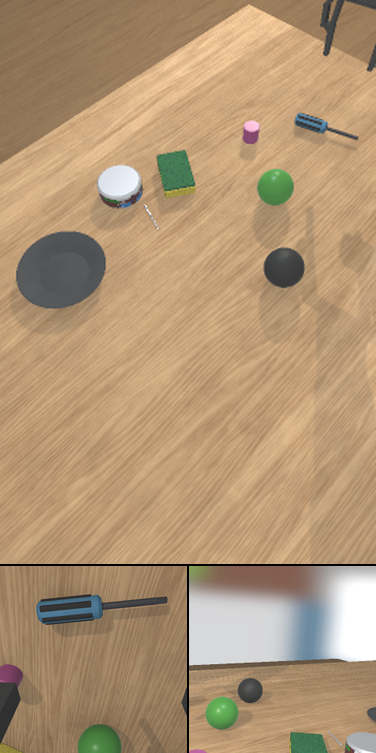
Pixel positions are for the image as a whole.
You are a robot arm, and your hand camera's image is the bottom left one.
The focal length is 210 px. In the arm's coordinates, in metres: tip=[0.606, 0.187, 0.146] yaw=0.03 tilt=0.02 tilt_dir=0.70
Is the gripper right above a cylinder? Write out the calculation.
Cylinder: pixel (6, 676)
Spot straight below the gripper: (101, 593)
Gap right in the image ≈ -0.113 m
Gap up in the image ≈ -0.095 m
Image right, in the arm's axes = (cos(yaw), sin(yaw)) = (cos(0.03), sin(0.03)) = (1.000, 0.030)
Image up, in the arm's axes = (-sin(yaw), cos(yaw)) = (-0.030, 1.000)
Move = gap right × image right + gap up × image up = -0.113 × (1.000, 0.030) + (-0.095) × (-0.030, 1.000) = (-0.110, -0.098) m
Goal = tip + move = (0.606, 0.187) + (-0.110, -0.098) = (0.496, 0.089) m
Distance to move = √((-0.110)² + (-0.098)²) = 0.147 m
Lined up (within 0.02 m)? 0.147 ≥ 0.02, so no
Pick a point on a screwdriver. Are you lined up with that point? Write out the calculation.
Screwdriver: pixel (84, 608)
Spot straight below the gripper: (101, 593)
Gap right in the image ≈ -0.016 m
Gap up in the image ≈ -0.009 m
Image right, in the arm's axes = (cos(yaw), sin(yaw)) = (cos(0.03), sin(0.03)) = (1.000, 0.030)
Image up, in the arm's axes = (-sin(yaw), cos(yaw)) = (-0.030, 1.000)
Move = gap right × image right + gap up × image up = -0.016 × (1.000, 0.030) + (-0.009) × (-0.030, 1.000) = (-0.016, -0.009) m
Goal = tip + move = (0.606, 0.187) + (-0.016, -0.009) = (0.590, 0.178) m
Distance to move = √((-0.016)² + (-0.009)²) = 0.018 m
Lined up (within 0.02 m)? 0.018 < 0.02, so yes
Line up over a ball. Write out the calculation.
Ball: pixel (99, 742)
Spot straight below the gripper: (101, 593)
Gap right in the image ≈ 0.001 m
Gap up in the image ≈ -0.192 m
Image right, in the arm's axes = (cos(yaw), sin(yaw)) = (cos(0.03), sin(0.03)) = (1.000, 0.030)
Image up, in the arm's axes = (-sin(yaw), cos(yaw)) = (-0.030, 1.000)
Move = gap right × image right + gap up × image up = 0.001 × (1.000, 0.030) + (-0.192) × (-0.030, 1.000) = (0.007, -0.192) m
Goal = tip + move = (0.606, 0.187) + (0.007, -0.192) = (0.613, -0.005) m
Distance to move = √(0.007² + (-0.192)²) = 0.192 m
Already lined up (within 0.02 m)? 0.192 ≥ 0.02, so no
